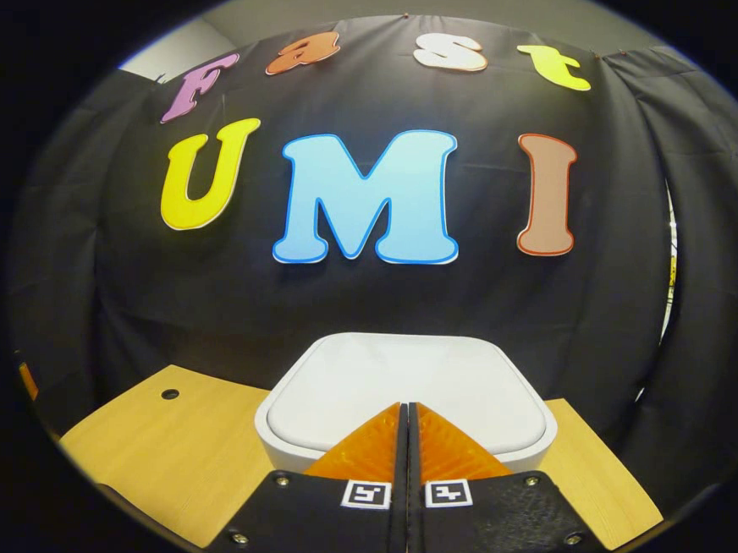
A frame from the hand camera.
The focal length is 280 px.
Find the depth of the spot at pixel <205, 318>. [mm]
550
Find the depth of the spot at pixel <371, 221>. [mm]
448
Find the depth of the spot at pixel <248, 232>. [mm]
497
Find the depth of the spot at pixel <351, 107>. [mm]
442
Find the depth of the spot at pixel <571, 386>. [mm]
472
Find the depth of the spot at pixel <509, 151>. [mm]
412
